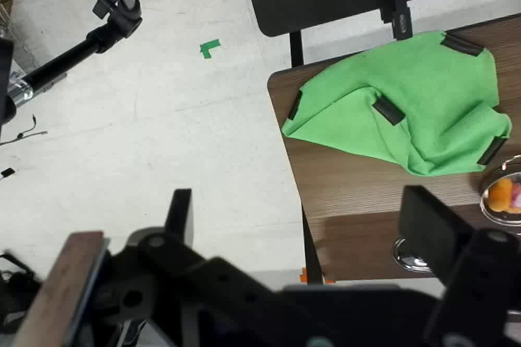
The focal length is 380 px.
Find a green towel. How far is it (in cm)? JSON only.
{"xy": [436, 81], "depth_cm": 52.3}
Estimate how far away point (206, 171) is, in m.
1.671
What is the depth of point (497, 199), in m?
0.567
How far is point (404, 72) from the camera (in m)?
0.525
